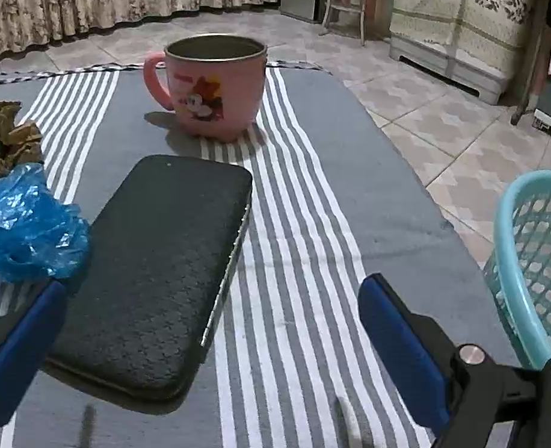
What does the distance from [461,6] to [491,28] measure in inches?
7.56

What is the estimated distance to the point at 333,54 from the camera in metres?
1.900

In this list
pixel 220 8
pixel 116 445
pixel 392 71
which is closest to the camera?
pixel 116 445

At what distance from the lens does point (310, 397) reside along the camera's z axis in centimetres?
14.8

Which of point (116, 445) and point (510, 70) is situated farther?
point (510, 70)

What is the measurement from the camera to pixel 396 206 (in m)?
0.246

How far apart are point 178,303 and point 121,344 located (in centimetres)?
3.2

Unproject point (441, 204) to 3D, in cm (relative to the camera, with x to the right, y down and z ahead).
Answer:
(50.1, -4.3, 103.2)

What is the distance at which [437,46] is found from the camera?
5.580 ft

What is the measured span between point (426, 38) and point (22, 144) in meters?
2.050

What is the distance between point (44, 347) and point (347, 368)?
126 mm

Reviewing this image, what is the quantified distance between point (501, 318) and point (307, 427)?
0.126 meters

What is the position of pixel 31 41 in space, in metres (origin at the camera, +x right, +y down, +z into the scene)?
(-1.447, -1.073, 1.673)

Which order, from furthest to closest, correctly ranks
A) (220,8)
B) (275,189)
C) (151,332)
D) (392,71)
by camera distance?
(220,8) → (392,71) → (275,189) → (151,332)

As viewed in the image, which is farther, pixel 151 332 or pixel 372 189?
pixel 372 189

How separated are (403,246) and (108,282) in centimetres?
16.7

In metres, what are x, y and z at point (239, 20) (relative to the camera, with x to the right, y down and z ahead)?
(-0.213, -1.418, 2.312)

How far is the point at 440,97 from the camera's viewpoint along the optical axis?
5.339 ft

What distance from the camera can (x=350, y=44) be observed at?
2074 mm

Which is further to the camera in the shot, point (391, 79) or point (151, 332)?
point (391, 79)

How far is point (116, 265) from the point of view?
0.168m

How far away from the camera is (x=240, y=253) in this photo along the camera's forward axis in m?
0.204

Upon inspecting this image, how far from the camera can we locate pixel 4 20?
1.464 m
